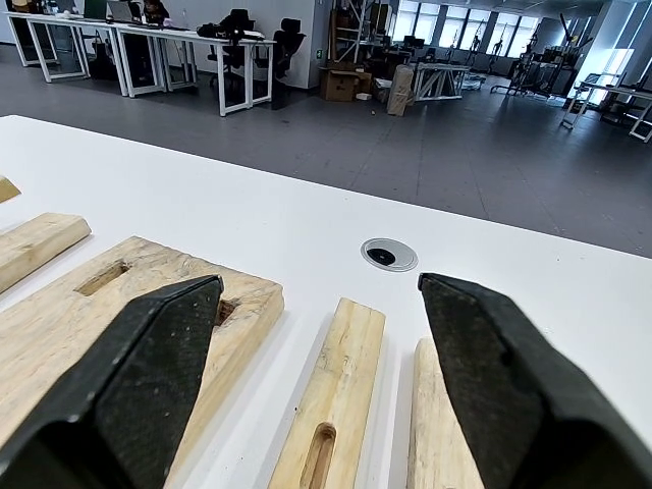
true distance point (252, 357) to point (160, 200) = 25.1 centimeters
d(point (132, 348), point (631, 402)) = 29.8 centimeters
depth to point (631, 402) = 20.7 centimeters
